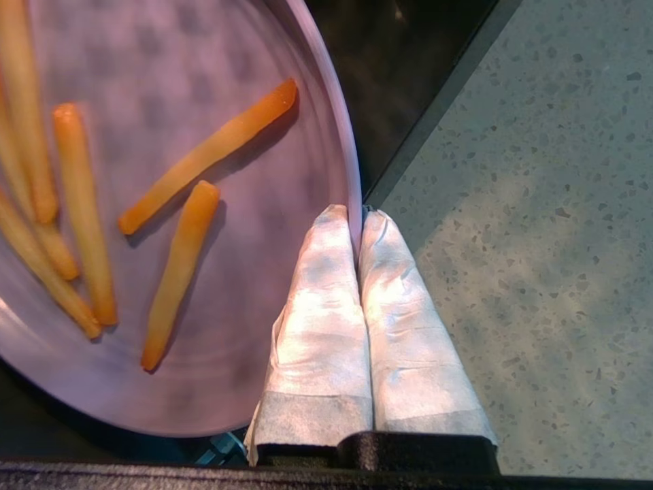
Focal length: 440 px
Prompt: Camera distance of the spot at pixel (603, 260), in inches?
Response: about 6 inches

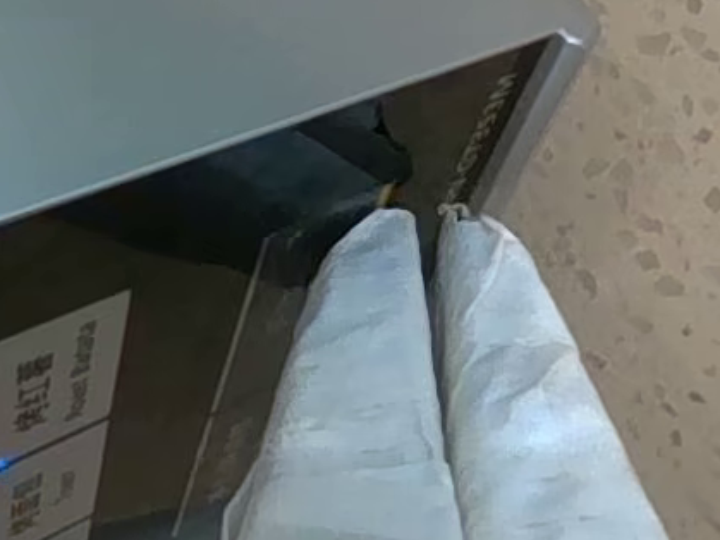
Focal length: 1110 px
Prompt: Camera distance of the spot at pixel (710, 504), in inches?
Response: about 9 inches

